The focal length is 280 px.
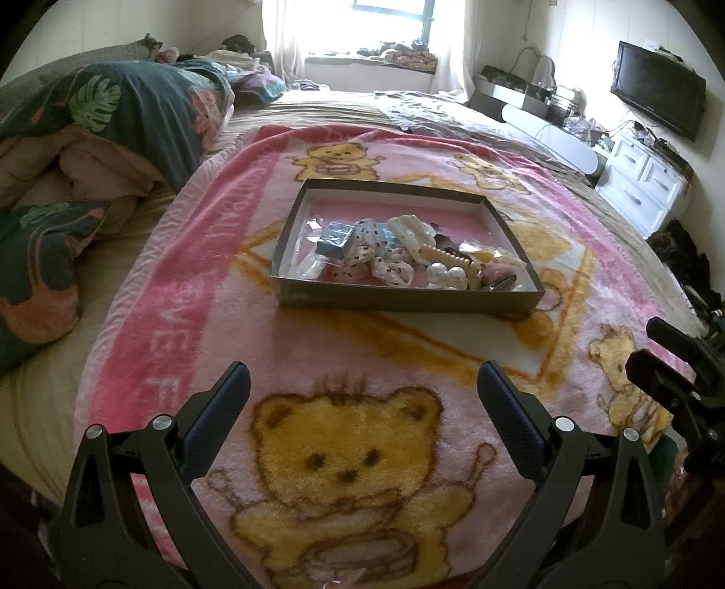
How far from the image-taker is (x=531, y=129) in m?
1.63

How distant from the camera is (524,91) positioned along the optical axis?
185.7 centimetres

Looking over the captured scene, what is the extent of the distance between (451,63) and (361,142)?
8.205 ft

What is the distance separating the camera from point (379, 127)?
817mm

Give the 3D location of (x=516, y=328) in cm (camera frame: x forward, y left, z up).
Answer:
(28.1, -17.6, -4.5)

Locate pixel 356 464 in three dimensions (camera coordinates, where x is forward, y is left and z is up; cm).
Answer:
(17.6, 0.4, -12.9)

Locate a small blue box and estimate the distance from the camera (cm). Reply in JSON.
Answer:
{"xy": [335, 239], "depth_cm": 28.0}

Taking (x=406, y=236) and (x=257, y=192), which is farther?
(x=257, y=192)

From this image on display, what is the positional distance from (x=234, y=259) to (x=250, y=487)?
262mm

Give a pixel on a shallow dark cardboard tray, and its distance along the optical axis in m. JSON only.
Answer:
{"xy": [408, 302], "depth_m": 0.271}

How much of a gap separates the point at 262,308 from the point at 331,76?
9.205ft

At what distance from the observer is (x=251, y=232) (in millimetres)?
366

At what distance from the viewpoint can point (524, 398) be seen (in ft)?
0.26

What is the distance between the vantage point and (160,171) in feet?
1.15

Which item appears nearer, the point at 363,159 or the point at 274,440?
the point at 274,440

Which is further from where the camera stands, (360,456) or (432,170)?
(432,170)

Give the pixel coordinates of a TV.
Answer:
(656, 94)

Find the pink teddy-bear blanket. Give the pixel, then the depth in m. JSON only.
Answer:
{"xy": [344, 453], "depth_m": 0.181}

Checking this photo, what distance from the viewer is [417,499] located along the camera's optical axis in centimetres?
15.8

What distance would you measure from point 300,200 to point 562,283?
0.41 m

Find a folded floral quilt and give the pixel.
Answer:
[113, 118]

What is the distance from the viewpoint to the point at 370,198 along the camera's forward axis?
0.43 meters
